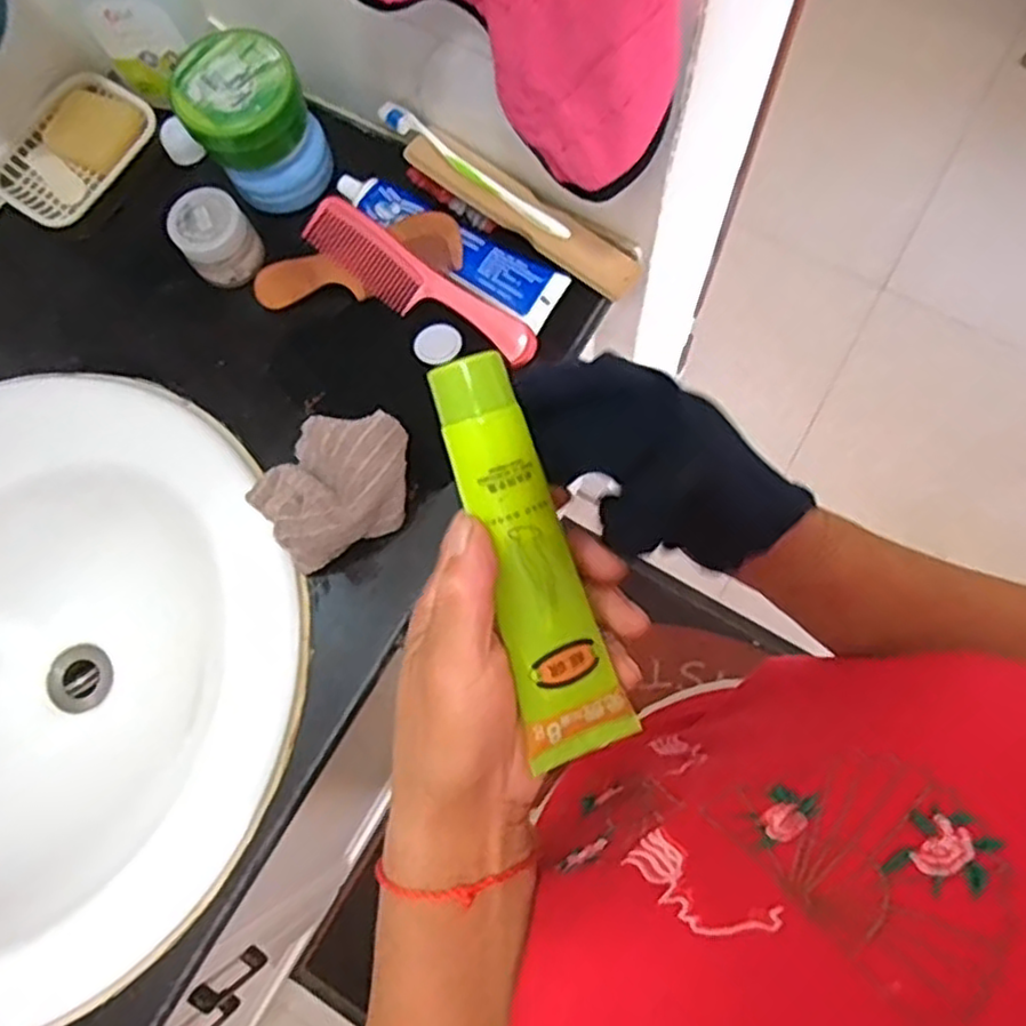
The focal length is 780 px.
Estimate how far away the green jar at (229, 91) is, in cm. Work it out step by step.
Opposite edges: (237, 28), (237, 170)
Physical size parallel to the image plane ≈ 11.0 cm
Apparent size = 170 − 28 = 142 px
Distance = focal length × physical size ÷ apparent size = 780 × 11.0 ÷ 142 = 60.4 cm
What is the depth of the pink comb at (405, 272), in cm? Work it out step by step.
Opposite edges: (310, 217), (528, 362)
Physical size parallel to the image plane ≈ 20.9 cm
Apparent size = √((528 − 310)² + (362 − 217)²) = 262 px
Distance = focal length × physical size ÷ apparent size = 780 × 20.9 ÷ 262 = 62.2 cm
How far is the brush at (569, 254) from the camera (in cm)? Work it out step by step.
Opposite edges: (413, 137), (634, 287)
Physical size parallel to the image plane ≈ 21.3 cm
Apparent size = √((634 − 413)² + (287 − 137)²) = 267 px
Distance = focal length × physical size ÷ apparent size = 780 × 21.3 ÷ 267 = 62.2 cm
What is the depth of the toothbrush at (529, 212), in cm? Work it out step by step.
Opposite edges: (380, 107), (571, 235)
Physical size parallel to the image plane ≈ 18.6 cm
Apparent size = √((571 − 380)² + (235 − 107)²) = 230 px
Distance = focal length × physical size ÷ apparent size = 780 × 18.6 ÷ 230 = 63.1 cm
